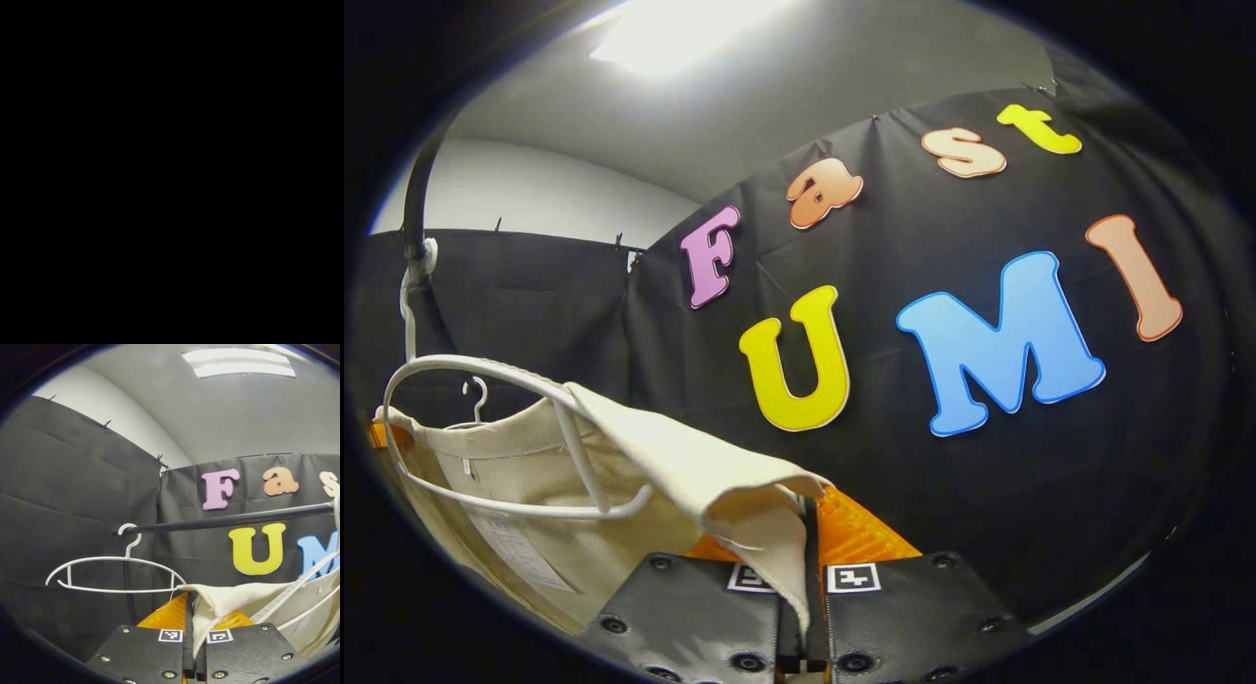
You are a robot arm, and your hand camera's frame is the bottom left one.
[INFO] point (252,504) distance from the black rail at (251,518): 78.9 centimetres.
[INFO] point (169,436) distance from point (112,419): 109.1 centimetres.
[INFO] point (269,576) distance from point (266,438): 222.9 centimetres.
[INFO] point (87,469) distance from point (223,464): 100.0 centimetres.
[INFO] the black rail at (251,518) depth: 20.8 centimetres.
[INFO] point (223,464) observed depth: 111.1 centimetres.
